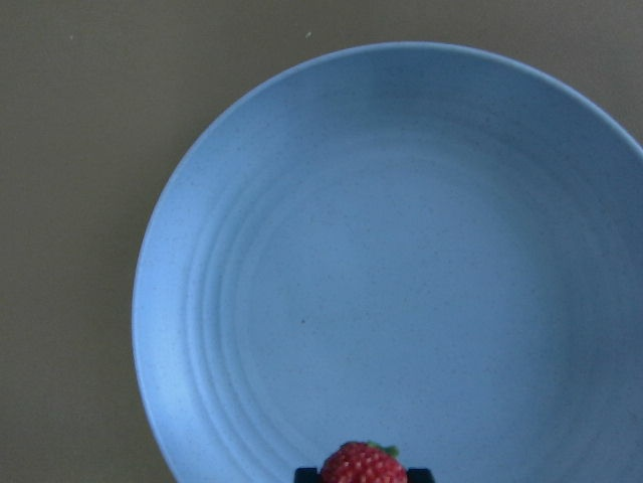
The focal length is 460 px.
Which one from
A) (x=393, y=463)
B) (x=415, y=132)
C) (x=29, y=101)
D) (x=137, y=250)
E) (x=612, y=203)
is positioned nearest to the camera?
(x=393, y=463)

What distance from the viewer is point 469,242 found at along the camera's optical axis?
196mm

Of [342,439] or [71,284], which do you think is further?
[71,284]

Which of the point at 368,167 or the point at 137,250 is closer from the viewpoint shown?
the point at 368,167

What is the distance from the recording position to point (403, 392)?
0.203m

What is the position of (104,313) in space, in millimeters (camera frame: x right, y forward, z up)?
(-119, 253, -40)

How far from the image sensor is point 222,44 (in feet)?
0.771

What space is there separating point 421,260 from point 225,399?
11.1cm

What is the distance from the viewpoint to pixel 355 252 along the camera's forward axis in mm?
210

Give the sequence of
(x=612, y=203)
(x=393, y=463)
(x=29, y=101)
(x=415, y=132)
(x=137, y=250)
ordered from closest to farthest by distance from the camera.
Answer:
(x=393, y=463) < (x=612, y=203) < (x=415, y=132) < (x=137, y=250) < (x=29, y=101)

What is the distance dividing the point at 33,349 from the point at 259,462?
0.502 ft

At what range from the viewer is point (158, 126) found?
24.5 cm

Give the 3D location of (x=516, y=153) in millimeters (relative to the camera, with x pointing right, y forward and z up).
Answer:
(78, 187, 35)

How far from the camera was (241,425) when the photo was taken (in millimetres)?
215

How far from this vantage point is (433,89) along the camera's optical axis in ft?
0.618

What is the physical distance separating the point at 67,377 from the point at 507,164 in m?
0.253

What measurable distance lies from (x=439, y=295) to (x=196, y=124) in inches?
5.79

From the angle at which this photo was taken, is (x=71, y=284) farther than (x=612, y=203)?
Yes

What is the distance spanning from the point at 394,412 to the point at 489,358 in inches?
1.86

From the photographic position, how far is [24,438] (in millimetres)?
268

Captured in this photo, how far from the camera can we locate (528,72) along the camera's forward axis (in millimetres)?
167

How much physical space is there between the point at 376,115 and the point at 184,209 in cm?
9.6

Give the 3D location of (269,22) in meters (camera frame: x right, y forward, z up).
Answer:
(-0.026, 0.227, 0.106)
